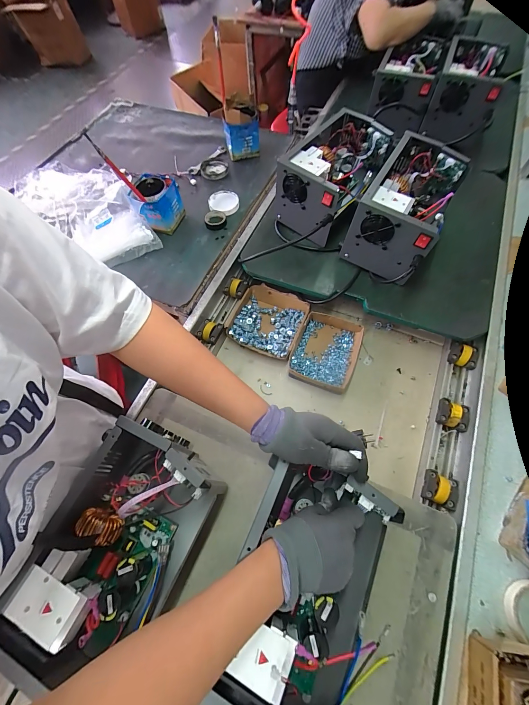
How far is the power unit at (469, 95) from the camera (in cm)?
87.7
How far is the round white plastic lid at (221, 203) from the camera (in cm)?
83.1
